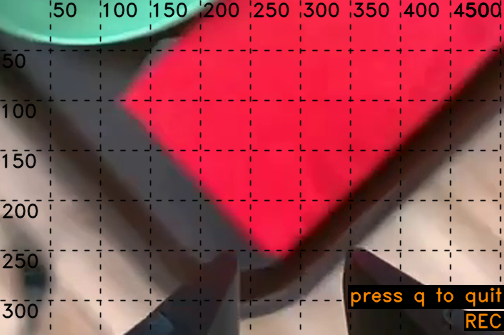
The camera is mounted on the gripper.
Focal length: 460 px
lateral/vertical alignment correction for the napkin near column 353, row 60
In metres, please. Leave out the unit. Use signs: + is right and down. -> +0.044, -0.035
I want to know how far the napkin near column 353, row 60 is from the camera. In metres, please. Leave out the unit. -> 0.235
